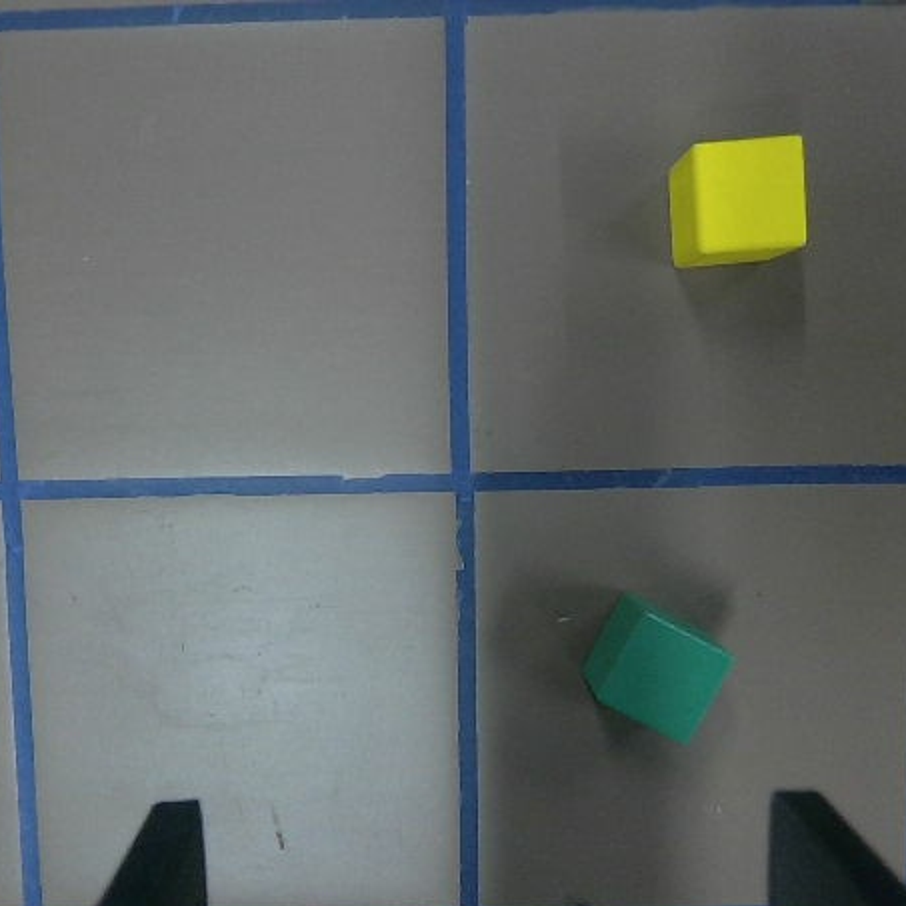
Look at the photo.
Q1. Compare the yellow block @ 739,201 and the green block @ 655,669: which is nearer the fingertips? Tell me briefly.
A1. The green block.

